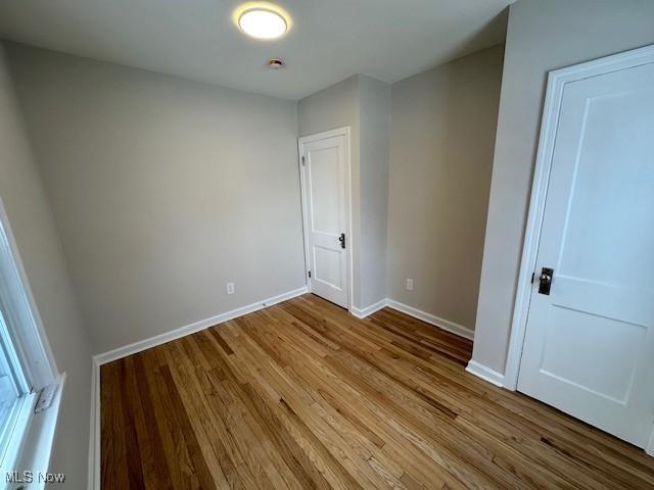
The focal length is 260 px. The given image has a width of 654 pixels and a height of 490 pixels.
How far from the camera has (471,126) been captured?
2113 millimetres

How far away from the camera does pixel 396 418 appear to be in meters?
1.62

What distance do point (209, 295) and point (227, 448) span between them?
156 centimetres

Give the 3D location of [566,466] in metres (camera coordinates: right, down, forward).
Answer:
(1.24, 1.14, 1.32)

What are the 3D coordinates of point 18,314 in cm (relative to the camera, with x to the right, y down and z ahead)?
(-123, 28, 102)

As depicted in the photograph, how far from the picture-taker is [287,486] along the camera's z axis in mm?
1270

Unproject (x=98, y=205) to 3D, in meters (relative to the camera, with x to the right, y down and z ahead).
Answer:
(-1.82, -0.31, 2.03)

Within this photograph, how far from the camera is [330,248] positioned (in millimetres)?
3061

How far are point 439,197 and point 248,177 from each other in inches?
77.9

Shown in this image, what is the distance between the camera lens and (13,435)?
0.86 meters

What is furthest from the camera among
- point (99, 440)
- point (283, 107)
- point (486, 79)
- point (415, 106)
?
point (283, 107)

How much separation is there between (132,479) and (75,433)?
40cm

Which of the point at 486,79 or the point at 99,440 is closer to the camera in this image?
the point at 99,440

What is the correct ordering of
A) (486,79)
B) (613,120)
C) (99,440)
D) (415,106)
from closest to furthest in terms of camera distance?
(613,120)
(99,440)
(486,79)
(415,106)

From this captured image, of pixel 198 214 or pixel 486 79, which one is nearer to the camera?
pixel 486 79

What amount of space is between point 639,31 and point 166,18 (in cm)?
240

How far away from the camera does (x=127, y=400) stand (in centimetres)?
181

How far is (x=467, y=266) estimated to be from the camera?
2.31 m

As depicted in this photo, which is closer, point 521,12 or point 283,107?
point 521,12

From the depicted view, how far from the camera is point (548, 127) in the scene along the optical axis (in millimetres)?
1406

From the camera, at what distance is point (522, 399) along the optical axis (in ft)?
5.64

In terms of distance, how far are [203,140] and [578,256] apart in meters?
2.97

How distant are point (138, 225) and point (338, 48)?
2.18m
